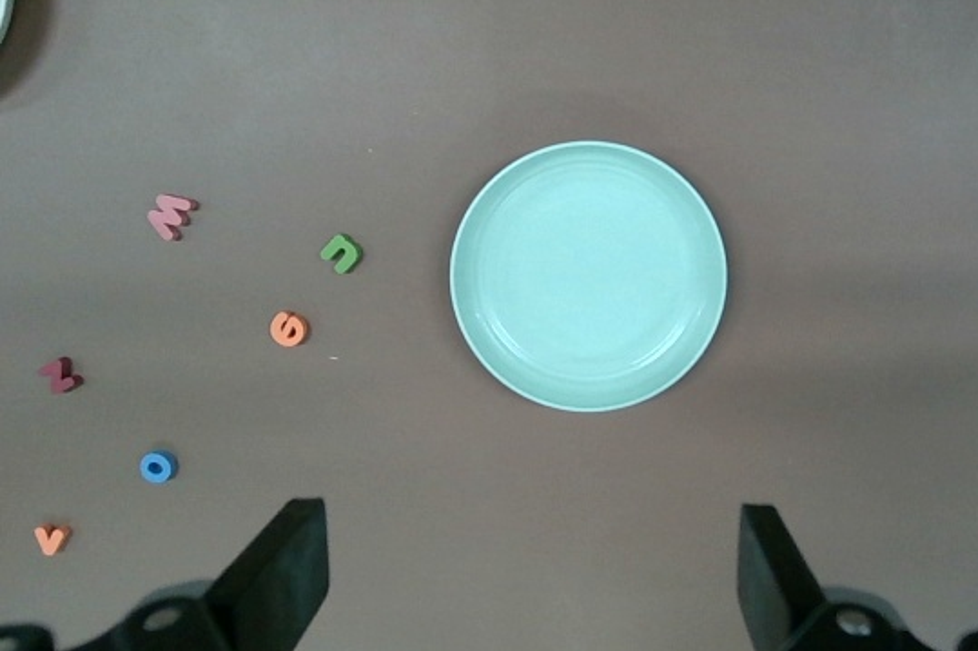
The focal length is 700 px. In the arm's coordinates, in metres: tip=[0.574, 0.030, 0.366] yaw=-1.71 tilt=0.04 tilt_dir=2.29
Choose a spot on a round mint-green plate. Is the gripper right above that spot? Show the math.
Round mint-green plate: pixel (586, 252)
Spot straight below the gripper: (579, 272)
Gap right in the image ≈ 0.006 m
Gap up in the image ≈ 0.015 m
Image right, in the arm's axes = (cos(yaw), sin(yaw)) = (cos(-1.71), sin(-1.71)) = (-0.139, -0.990)
Image up, in the arm's axes = (-sin(yaw), cos(yaw)) = (0.990, -0.139)
Move = gap right · image right + gap up · image up = 0.006 · (-0.139, -0.990) + 0.015 · (0.990, -0.139) = (0.014, -0.008) m
Goal = tip + move = (0.574, 0.030) + (0.014, -0.008) = (0.588, 0.022) m
Length of the move = √(0.014² + (-0.008)²) = 0.016 m
Lined up (within 0.02 m)? 0.016 < 0.02, so yes
